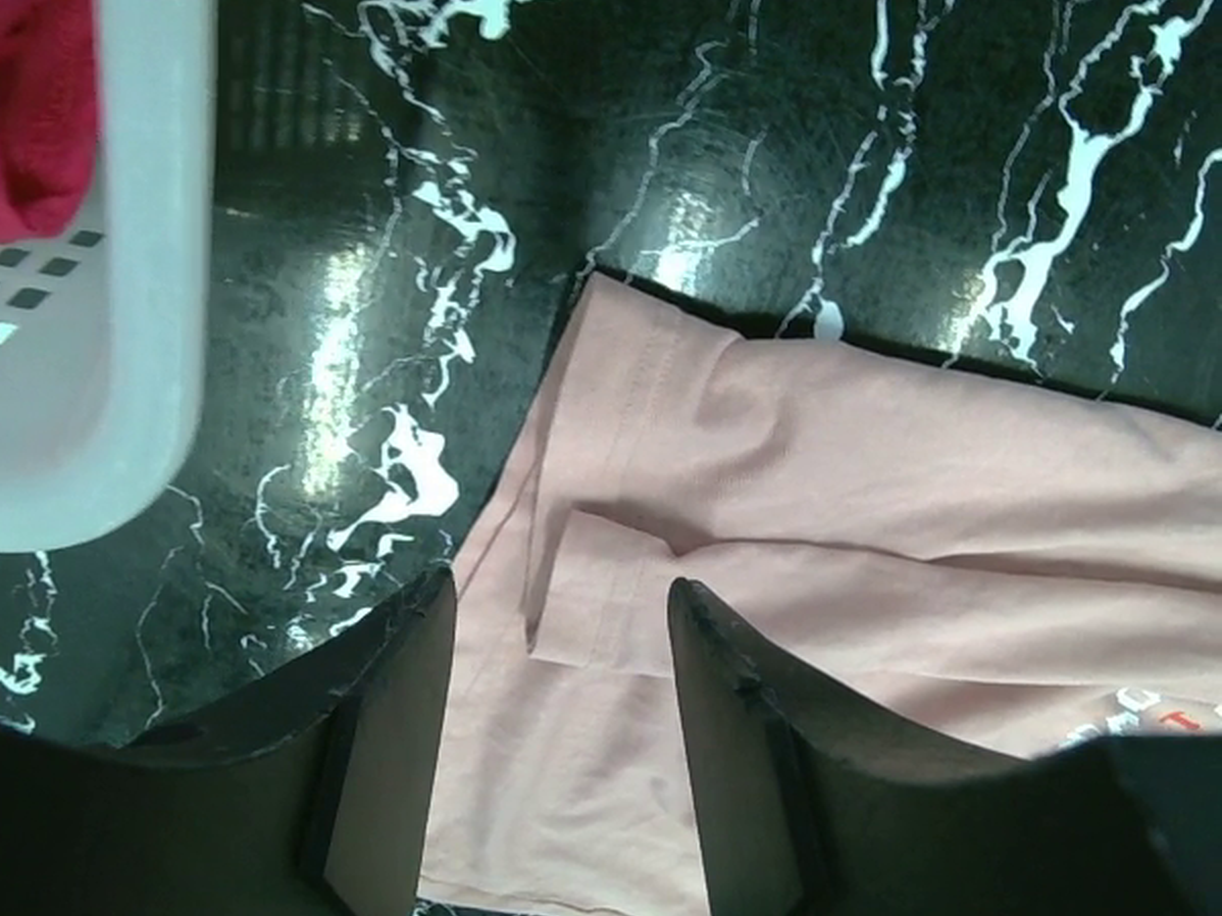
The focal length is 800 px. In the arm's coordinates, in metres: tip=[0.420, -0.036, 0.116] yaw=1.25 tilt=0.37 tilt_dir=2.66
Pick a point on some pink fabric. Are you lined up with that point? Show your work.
Pink fabric: at (5, 60)
Going straight down, the gripper lands at: (545, 406)
Offset right in the picture ≈ -0.119 m
Offset up in the picture ≈ 0.087 m
Picture right, in the arm's axes = (cos(yaw), sin(yaw)) = (cos(1.25), sin(1.25)) = (0.315, 0.949)
Picture up, in the arm's axes = (-sin(yaw), cos(yaw)) = (-0.949, 0.315)
Move = offset right × picture right + offset up × picture up = -0.119 × (0.315, 0.949) + 0.087 × (-0.949, 0.315) = (-0.120, -0.086) m
New position = tip + move = (0.420, -0.036) + (-0.120, -0.086) = (0.300, -0.122) m
Distance to move = √((-0.120)² + (-0.086)²) = 0.148 m
Lined up (within 0.02 m)? 0.148 ≥ 0.02, so no
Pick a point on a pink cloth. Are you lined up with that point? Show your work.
Pink cloth: at (988, 553)
Going straight down, the gripper lands at: (545, 406)
Offset right in the picture ≈ 0.145 m
Offset up in the picture ≈ -0.051 m
Picture right, in the arm's axes = (cos(yaw), sin(yaw)) = (cos(1.25), sin(1.25)) = (0.315, 0.949)
Picture up, in the arm's axes = (-sin(yaw), cos(yaw)) = (-0.949, 0.315)
Move = offset right × picture right + offset up × picture up = 0.145 × (0.315, 0.949) + (-0.051) × (-0.949, 0.315) = (0.094, 0.122) m
New position = tip + move = (0.420, -0.036) + (0.094, 0.122) = (0.514, 0.086) m
Distance to move = √(0.094² + 0.122²) = 0.154 m
Lined up (within 0.02 m)? 0.154 ≥ 0.02, so no
